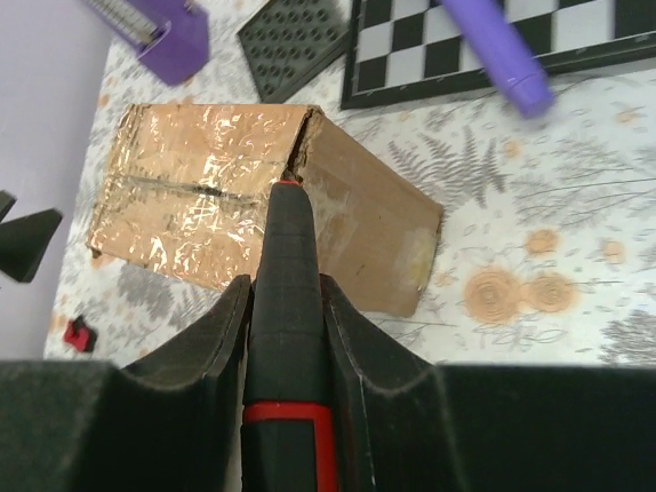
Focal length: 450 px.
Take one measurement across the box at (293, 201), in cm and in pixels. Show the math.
Physical size ≈ 26.2 cm
Opposite edges: (105, 174), (439, 223)
Size in pixels = √((439 - 105)² + (223 - 174)²) = 338 px
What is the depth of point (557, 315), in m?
0.325
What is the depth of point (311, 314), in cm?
10.4
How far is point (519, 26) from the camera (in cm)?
36.2
